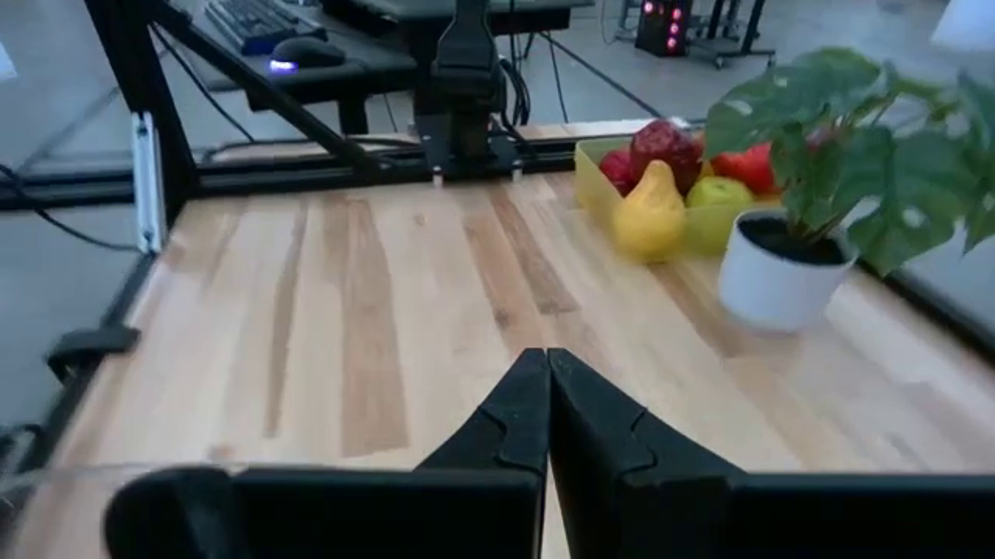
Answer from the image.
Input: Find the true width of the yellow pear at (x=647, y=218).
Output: 69 mm
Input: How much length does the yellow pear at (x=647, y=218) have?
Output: 97 mm
